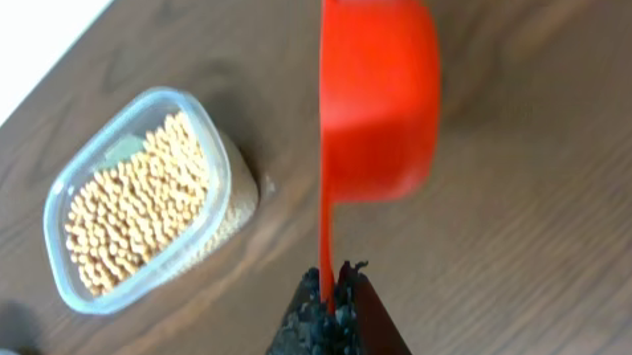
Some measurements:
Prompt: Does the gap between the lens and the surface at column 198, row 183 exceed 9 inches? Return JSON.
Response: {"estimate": true}

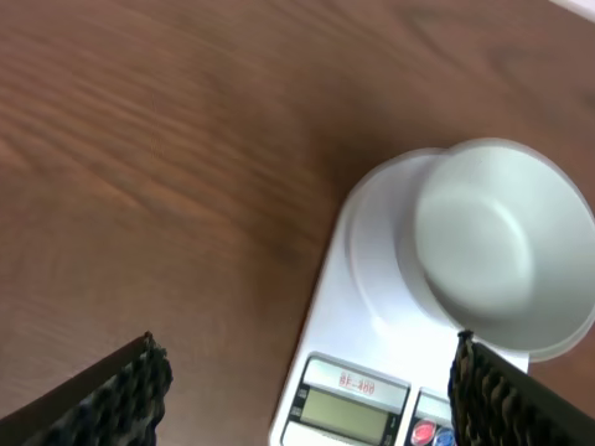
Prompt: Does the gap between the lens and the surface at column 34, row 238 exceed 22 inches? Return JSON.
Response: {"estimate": false}

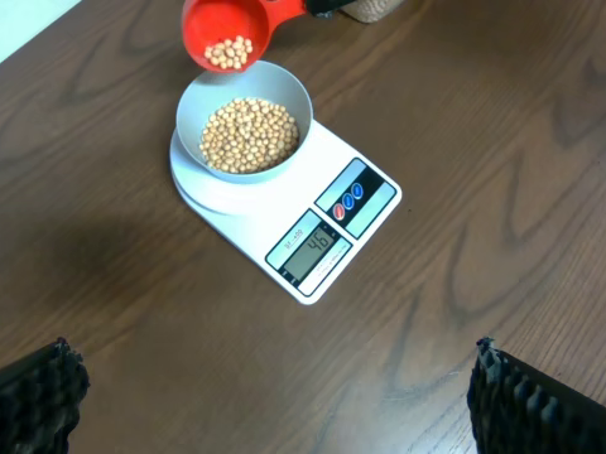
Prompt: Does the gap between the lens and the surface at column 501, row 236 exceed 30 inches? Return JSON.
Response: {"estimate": false}

